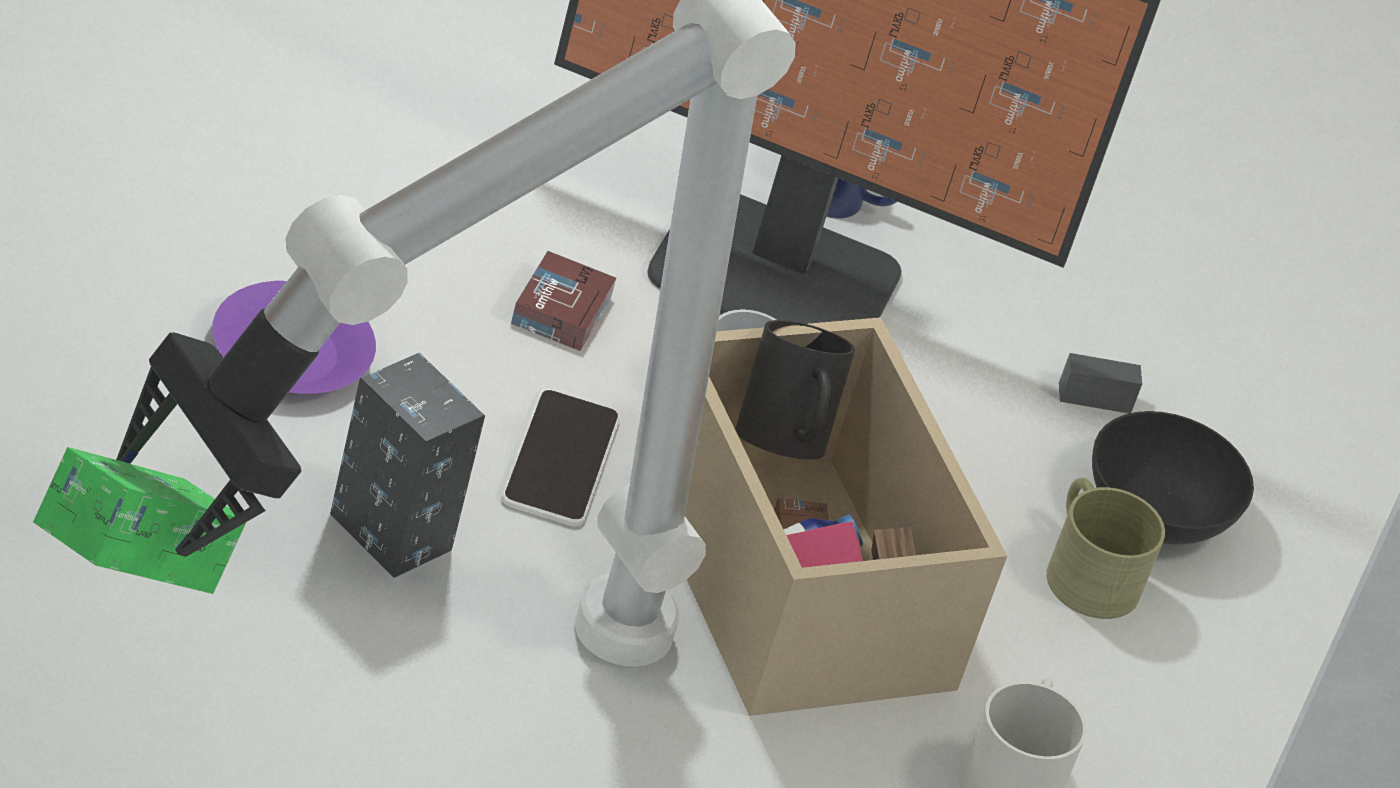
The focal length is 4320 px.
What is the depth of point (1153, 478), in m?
4.049
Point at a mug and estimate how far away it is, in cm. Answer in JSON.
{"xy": [1104, 551], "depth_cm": 385.1}
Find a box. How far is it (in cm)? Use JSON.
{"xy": [133, 520], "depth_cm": 324.0}
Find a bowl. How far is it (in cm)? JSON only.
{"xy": [1175, 472], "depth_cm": 405.2}
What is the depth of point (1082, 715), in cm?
367.7
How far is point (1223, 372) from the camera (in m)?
4.193
